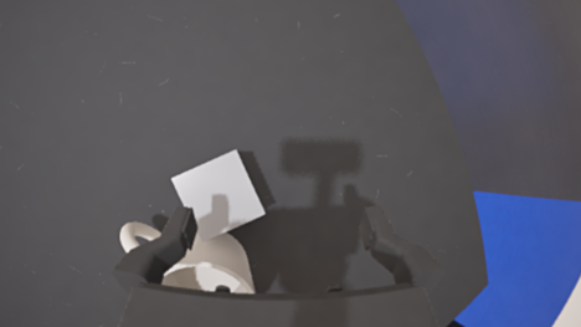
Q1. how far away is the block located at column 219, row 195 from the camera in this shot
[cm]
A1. 17.0 centimeters

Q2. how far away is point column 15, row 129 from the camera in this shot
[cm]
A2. 16.3 centimeters

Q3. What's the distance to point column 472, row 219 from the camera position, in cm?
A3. 28.7 centimeters

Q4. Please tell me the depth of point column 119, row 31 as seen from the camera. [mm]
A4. 188 millimeters

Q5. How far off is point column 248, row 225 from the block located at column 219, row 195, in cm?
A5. 6.2 centimeters

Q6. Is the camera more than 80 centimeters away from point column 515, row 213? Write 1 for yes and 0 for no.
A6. 1

